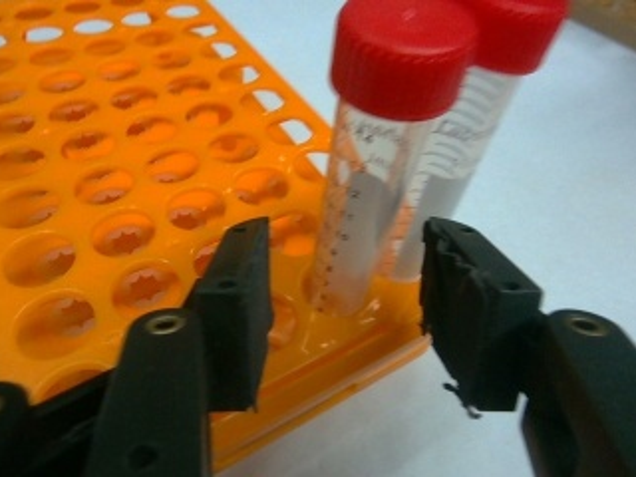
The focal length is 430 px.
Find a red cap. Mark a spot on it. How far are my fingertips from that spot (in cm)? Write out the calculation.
Where the fingertips would meet: pixel (347, 264), depth ~ 11.2 cm
Red cap: pixel (406, 40), depth ~ 5.8 cm
Ahead = object depth - fingertip depth = 5.8 - 11.2 = -5.4 cm
Right of the fingertips ~ 0.3 cm
Down from the fingertips ~ -3.3 cm
Straight-line distance = sqrt(ahead**2 + right**2 + down**2) = sqrt((-5.4)**2 + 0.3**2 + (-3.3)**2) = 6.3 cm
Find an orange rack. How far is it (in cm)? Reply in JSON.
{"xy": [136, 136], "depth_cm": 15.7}
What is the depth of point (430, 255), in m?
0.09
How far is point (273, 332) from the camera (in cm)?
11.1
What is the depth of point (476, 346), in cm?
7.3
